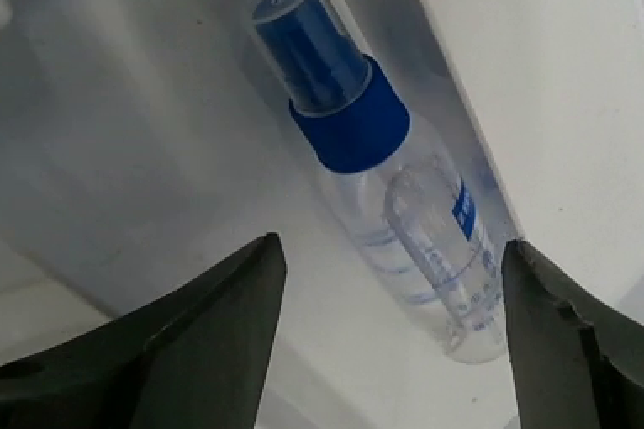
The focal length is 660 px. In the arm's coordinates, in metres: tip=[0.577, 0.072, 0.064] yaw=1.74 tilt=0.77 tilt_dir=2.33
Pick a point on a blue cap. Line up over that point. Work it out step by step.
Blue cap: pixel (353, 123)
Where the gripper would land: (351, 223)
Offset right in the picture ≈ -0.004 m
Offset up in the picture ≈ 0.030 m
Picture right, in the arm's axes = (cos(yaw), sin(yaw)) = (cos(1.74), sin(1.74)) = (-0.168, 0.986)
Picture up, in the arm's axes = (-sin(yaw), cos(yaw)) = (-0.986, -0.168)
Move = offset right × picture right + offset up × picture up = -0.004 × (-0.168, 0.986) + 0.030 × (-0.986, -0.168) = (-0.029, -0.009) m
Target = tip + move = (0.577, 0.072) + (-0.029, -0.009) = (0.548, 0.063) m
Length of the move = √((-0.029)² + (-0.009)²) = 0.030 m
Already lined up (within 0.02 m)? 0.030 ≥ 0.02, so no
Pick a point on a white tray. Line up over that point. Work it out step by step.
White tray: pixel (638, 19)
Where the gripper would land: (351, 223)
Offset right in the picture ≈ 0.127 m
Offset up in the picture ≈ 0.028 m
Picture right, in the arm's axes = (cos(yaw), sin(yaw)) = (cos(1.74), sin(1.74)) = (-0.168, 0.986)
Picture up, in the arm's axes = (-sin(yaw), cos(yaw)) = (-0.986, -0.168)
Move = offset right × picture right + offset up × picture up = 0.127 × (-0.168, 0.986) + 0.028 × (-0.986, -0.168) = (-0.049, 0.121) m
Target = tip + move = (0.577, 0.072) + (-0.049, 0.121) = (0.528, 0.193) m
Length of the move = √((-0.049)² + 0.121²) = 0.131 m
Already lined up (within 0.02 m)? 0.131 ≥ 0.02, so no
